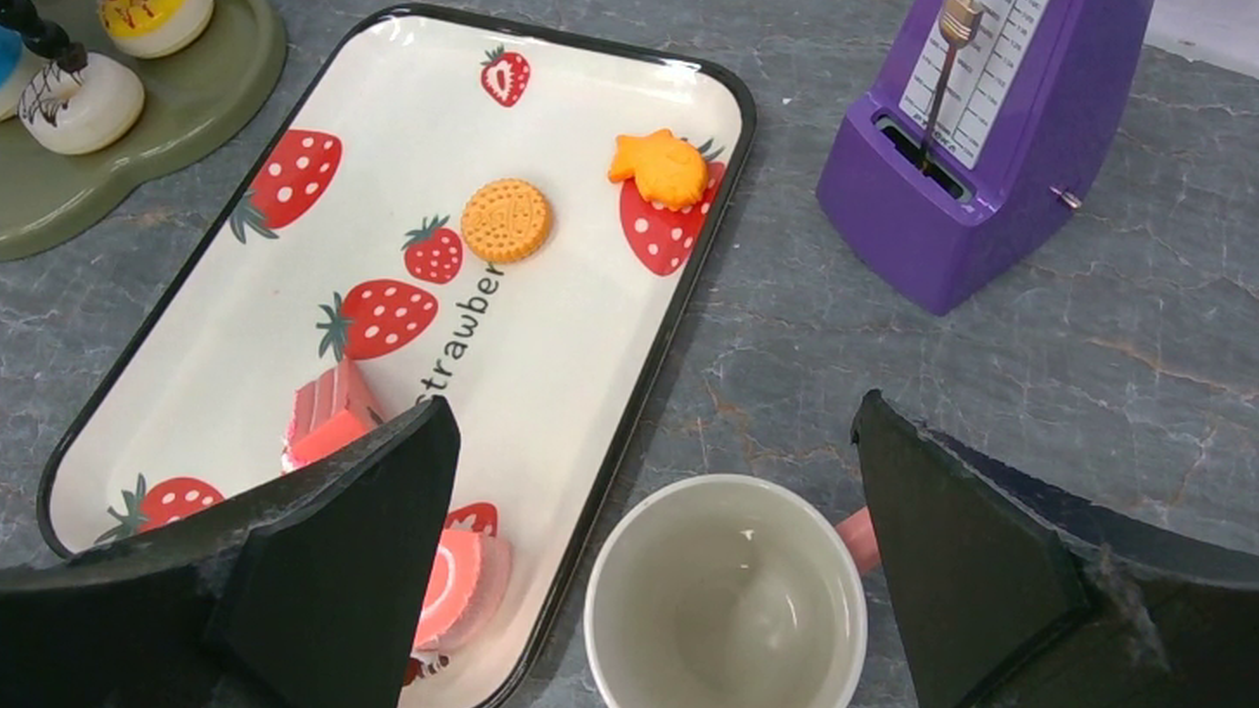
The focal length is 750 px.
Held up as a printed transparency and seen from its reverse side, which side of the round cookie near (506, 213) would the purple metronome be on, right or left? left
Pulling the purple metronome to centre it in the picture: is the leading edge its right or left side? left
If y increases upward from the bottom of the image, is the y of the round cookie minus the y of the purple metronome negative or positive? negative
